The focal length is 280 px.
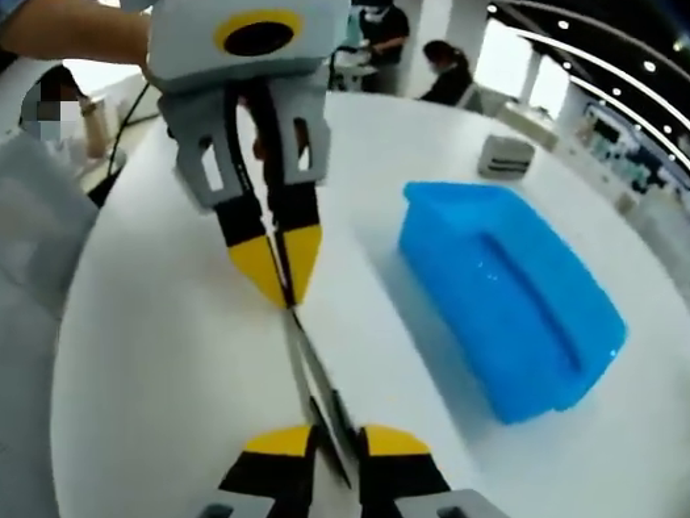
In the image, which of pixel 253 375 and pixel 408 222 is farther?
pixel 408 222

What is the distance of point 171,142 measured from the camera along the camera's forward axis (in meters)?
0.350

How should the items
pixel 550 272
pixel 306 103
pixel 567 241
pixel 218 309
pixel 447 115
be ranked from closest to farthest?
pixel 306 103 < pixel 218 309 < pixel 550 272 < pixel 567 241 < pixel 447 115

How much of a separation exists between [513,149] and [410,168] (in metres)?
0.180

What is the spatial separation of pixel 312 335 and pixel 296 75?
0.140 meters

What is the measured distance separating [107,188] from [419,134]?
0.888 m

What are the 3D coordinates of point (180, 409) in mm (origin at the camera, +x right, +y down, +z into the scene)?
(-84, 75, 108)

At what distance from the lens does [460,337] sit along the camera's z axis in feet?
0.514

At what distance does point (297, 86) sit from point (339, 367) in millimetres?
147

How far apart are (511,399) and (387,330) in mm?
85

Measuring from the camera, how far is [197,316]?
150mm

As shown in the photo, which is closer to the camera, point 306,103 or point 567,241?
point 306,103

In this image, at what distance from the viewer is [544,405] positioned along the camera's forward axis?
0.094m

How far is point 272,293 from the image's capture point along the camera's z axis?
0.485 feet

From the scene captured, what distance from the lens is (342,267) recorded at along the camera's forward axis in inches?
7.65

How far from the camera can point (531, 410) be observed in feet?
0.333

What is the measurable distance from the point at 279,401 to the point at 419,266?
0.418 feet

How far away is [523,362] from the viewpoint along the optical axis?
0.359 ft

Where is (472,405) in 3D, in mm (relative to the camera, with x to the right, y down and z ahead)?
(74, 81, 130)

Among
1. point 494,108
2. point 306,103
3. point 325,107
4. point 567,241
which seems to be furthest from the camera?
point 494,108

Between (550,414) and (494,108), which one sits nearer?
(550,414)

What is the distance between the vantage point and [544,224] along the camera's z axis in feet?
0.614

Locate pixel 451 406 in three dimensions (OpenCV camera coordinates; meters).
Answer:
(0.060, 0.079, 0.129)
